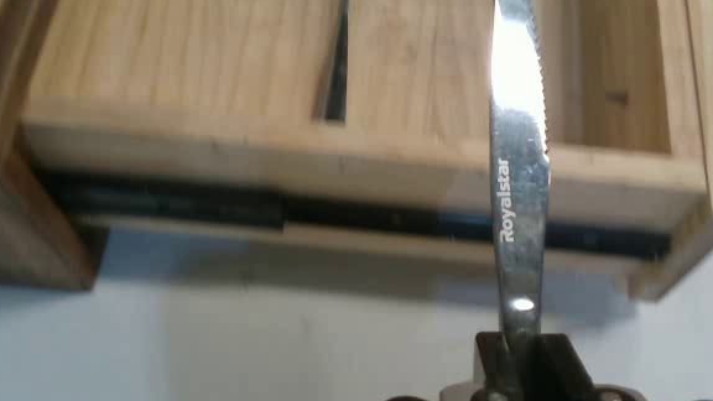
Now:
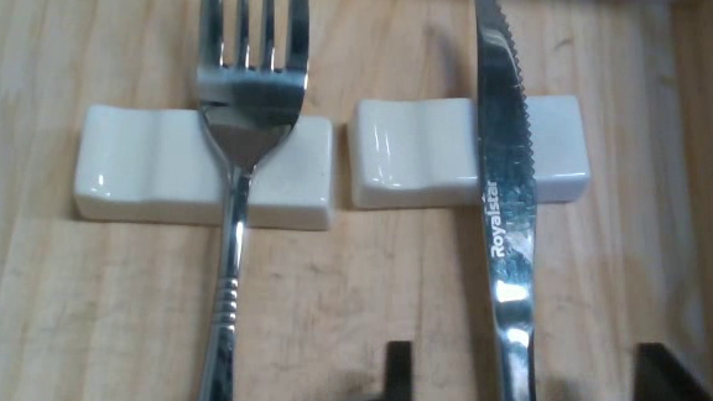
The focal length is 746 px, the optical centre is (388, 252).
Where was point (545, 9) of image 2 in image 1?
out of view
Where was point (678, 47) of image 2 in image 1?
out of view
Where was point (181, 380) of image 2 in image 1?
[320, 47]
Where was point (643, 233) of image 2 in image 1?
[553, 2]
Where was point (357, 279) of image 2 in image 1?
[405, 13]
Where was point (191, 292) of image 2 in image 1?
[324, 13]
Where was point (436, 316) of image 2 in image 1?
[444, 31]
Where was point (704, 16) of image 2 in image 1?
out of view
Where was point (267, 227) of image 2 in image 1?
out of view
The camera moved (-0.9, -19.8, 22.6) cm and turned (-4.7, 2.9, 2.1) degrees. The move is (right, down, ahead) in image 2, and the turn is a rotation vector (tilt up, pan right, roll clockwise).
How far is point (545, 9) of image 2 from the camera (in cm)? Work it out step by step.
Same point in image 1: out of view, so can't triangulate
Depth by eye ≈ 27.7 cm
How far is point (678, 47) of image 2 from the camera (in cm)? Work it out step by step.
Same point in image 1: out of view, so can't triangulate
Depth by eye ≈ 27.4 cm
